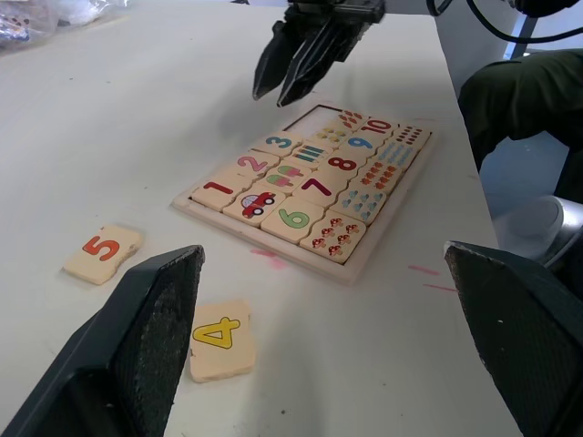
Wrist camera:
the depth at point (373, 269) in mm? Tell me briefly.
Approximately 206 millimeters.

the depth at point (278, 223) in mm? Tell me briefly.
Approximately 233 millimeters.

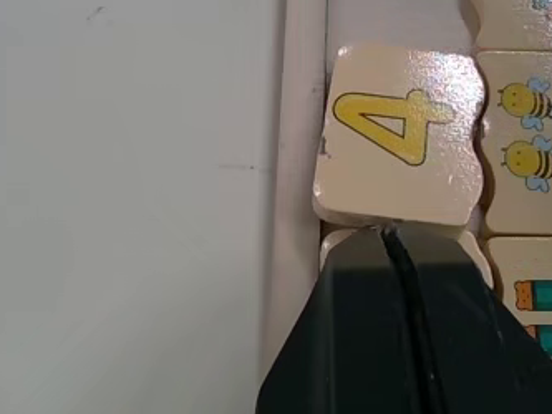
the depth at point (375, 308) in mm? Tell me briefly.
Approximately 74 millimeters.

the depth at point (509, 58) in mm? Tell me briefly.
Approximately 128 millimeters.

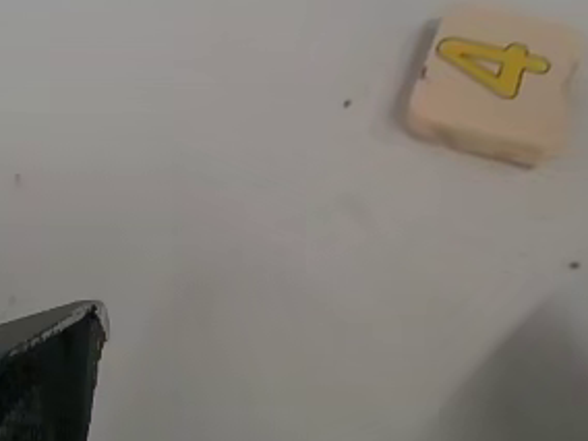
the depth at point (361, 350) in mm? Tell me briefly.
Approximately 119 millimeters.

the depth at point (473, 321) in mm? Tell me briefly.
Approximately 123 millimeters.

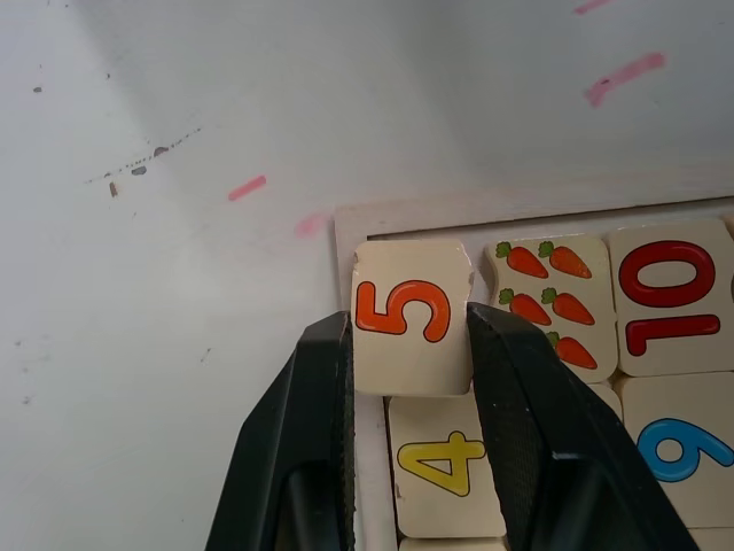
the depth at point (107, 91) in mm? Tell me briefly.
Approximately 135 millimeters.

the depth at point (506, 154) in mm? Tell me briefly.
Approximately 121 millimeters.

